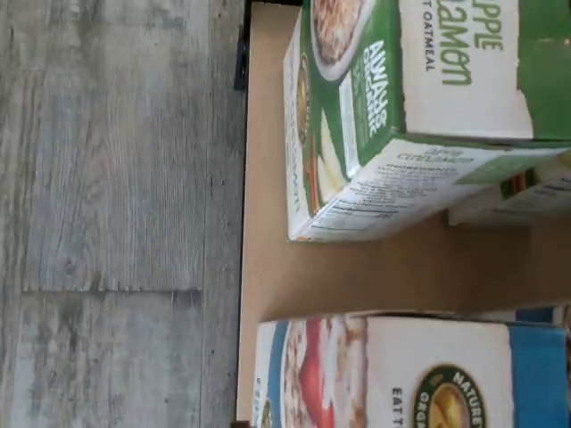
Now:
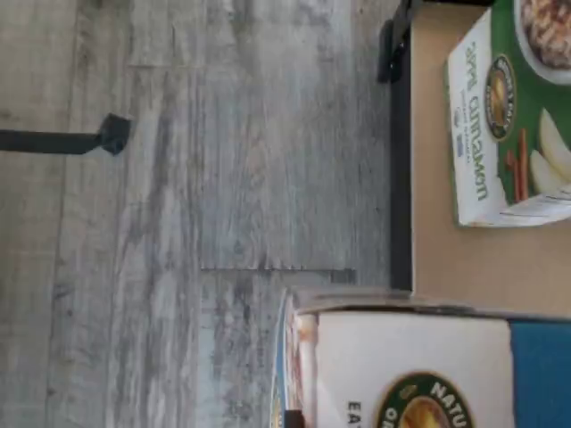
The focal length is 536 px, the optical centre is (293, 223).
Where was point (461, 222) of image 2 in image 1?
[290, 237]
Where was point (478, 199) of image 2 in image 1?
[296, 211]
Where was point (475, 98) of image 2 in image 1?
[293, 103]
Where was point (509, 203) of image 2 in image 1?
[310, 214]
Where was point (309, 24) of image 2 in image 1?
[163, 27]
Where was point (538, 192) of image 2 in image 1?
[322, 200]
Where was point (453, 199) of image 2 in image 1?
[286, 213]
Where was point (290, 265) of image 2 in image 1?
[128, 286]
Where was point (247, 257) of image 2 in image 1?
[78, 277]
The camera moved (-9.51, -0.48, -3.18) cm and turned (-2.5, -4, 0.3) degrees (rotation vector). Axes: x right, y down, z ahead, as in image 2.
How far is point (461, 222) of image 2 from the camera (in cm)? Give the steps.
In image 1: (290, 237)
Lens distortion: small
Corrected for the turn = (290, 237) rotated by (2.5, 4, -0.3) degrees = (327, 214)
Parallax in x = 327 - 461 = -134 px
Pixels from centre = 327 - 293 = 34 px
Depth = (focal length * move right - pixels from centre * move ahead) / parallax = (536 * (-9.51) - 34 * (-3.18)) / (-134) = (-5097.36 - (-108.12)) / (-134) = -4989.24 / (-134) = 37.2 cm
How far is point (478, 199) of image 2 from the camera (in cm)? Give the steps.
In image 1: (296, 211)
Lens distortion: small
Corrected for the turn = (296, 211) rotated by (2.5, 4, -0.3) degrees = (333, 187)
Parallax in x = 333 - 478 = -145 px
Pixels from centre = 333 - 293 = 40 px
Depth = (focal length * move right - pixels from centre * move ahead) / parallax = (536 * (-9.51) - 40 * (-3.18)) / (-145) = (-5097.36 - (-127.2)) / (-145) = -4970.16 / (-145) = 34.3 cm
